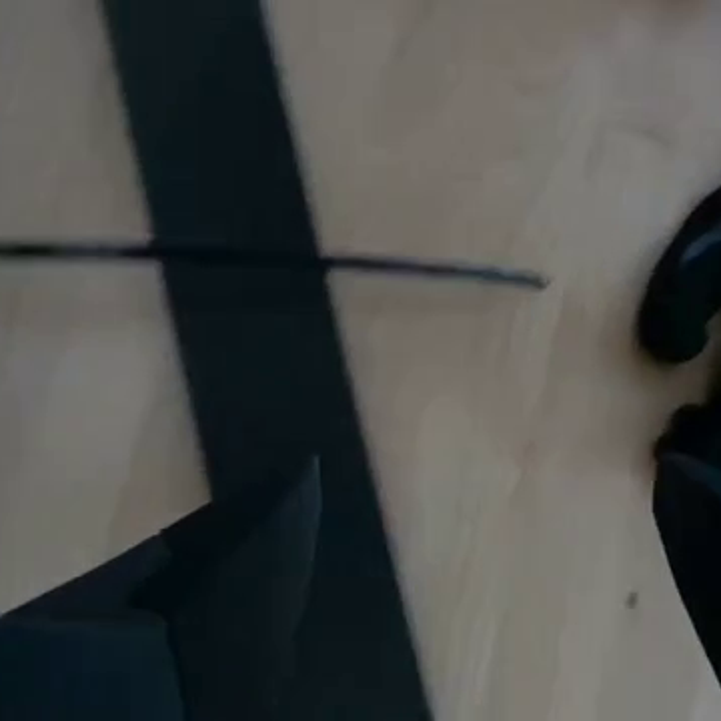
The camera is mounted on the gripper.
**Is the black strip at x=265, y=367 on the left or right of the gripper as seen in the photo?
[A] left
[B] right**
A

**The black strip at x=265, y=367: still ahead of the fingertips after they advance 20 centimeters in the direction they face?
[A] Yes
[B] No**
B

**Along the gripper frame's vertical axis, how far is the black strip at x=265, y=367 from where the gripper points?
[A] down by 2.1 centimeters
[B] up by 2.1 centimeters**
A

